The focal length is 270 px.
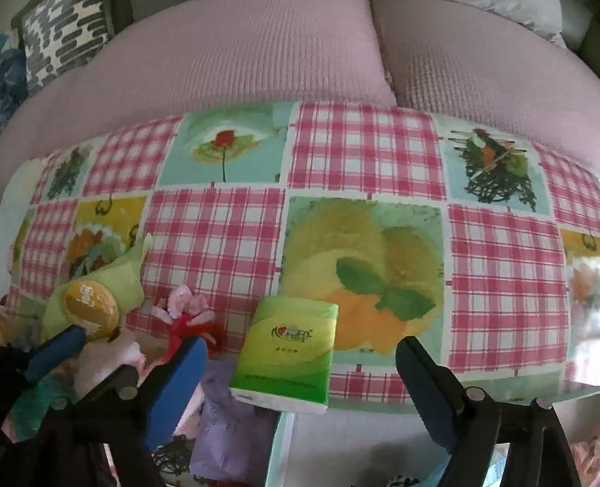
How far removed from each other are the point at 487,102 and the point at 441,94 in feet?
0.197

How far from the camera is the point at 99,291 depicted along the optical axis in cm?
16.5

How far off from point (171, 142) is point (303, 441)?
10.94 inches

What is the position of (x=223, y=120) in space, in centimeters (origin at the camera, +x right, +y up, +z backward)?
(-7.3, 11.9, -23.3)

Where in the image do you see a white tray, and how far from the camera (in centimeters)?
(276, 454), 11.8 centimeters

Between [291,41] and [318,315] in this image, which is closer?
[318,315]

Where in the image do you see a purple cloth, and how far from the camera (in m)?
(224, 431), 0.137 m

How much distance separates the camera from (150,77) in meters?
0.308

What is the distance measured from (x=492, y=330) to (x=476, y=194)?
0.349 feet

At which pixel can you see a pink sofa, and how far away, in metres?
(250, 45), 0.294 metres

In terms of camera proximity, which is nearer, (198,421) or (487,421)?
(487,421)

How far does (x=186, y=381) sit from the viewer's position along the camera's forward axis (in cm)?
8.6

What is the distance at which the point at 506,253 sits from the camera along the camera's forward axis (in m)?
0.163

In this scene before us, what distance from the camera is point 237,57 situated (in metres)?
0.287

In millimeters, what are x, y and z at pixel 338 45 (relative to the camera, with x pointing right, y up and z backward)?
(50, 264, -286)

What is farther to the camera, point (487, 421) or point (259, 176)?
point (259, 176)

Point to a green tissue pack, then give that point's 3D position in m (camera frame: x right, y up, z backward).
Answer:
[288, 348], at (-0.006, -0.052, -0.126)

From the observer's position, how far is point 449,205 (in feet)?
0.595

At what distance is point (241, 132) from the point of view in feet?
0.735

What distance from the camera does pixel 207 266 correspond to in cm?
18.9

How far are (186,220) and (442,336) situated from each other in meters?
0.209
